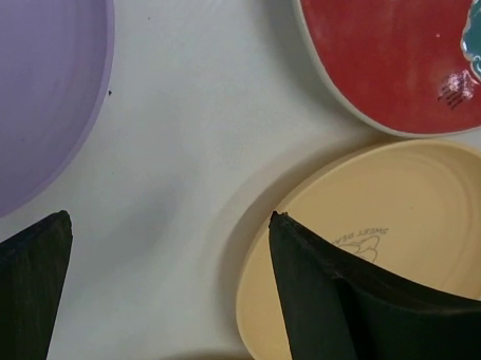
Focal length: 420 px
Would you be wrong to say the pale yellow plate @ 422,208 is in neither the centre nor the right of the picture? yes
When the pale yellow plate @ 422,208 is dragged toward the photo's centre, which side of it leads, left or right? left
